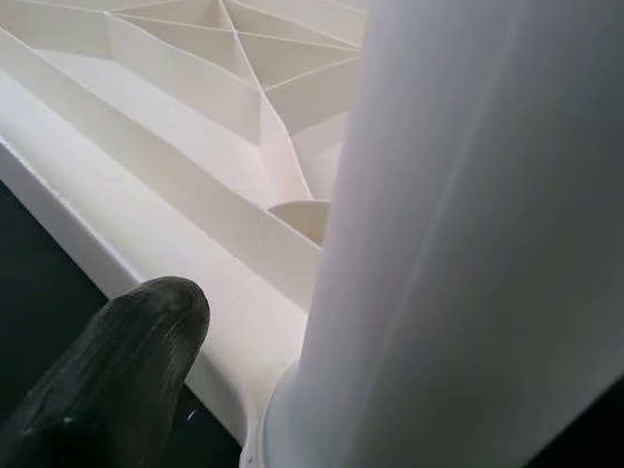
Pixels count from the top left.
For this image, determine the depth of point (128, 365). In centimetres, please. I'd say 6.1 centimetres.
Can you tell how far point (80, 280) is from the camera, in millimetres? It's about 147 millimetres away.
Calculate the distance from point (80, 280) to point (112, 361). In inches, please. Best guess: 3.9 inches.
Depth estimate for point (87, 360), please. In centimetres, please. Its depth is about 6.0 centimetres.
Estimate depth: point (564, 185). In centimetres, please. Close to 5.0 centimetres.
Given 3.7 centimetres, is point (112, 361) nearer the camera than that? no
